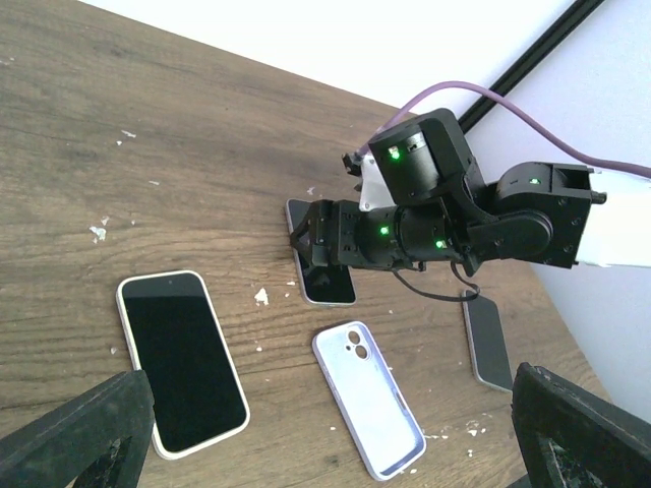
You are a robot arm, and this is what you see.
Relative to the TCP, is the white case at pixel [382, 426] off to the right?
Yes
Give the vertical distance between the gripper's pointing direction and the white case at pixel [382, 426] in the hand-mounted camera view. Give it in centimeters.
Down 26.3 centimetres
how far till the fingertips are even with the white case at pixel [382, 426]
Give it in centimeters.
21.8 centimetres
